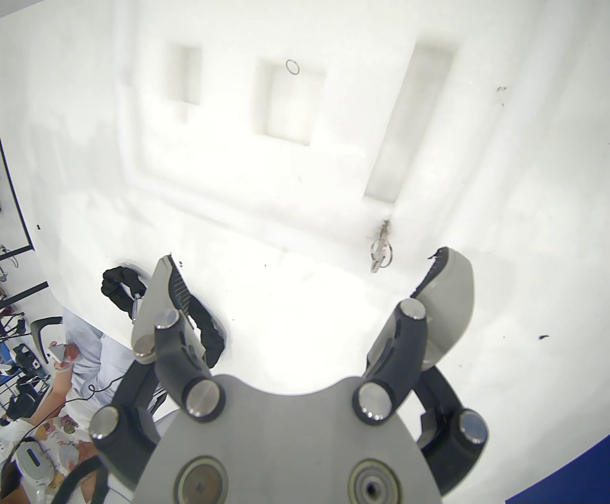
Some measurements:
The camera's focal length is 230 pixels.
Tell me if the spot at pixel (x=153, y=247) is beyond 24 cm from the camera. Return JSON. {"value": true}
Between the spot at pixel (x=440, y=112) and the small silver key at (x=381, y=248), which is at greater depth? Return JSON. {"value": "small silver key at (x=381, y=248)"}
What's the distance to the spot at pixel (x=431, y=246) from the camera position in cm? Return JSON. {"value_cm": 15.6}
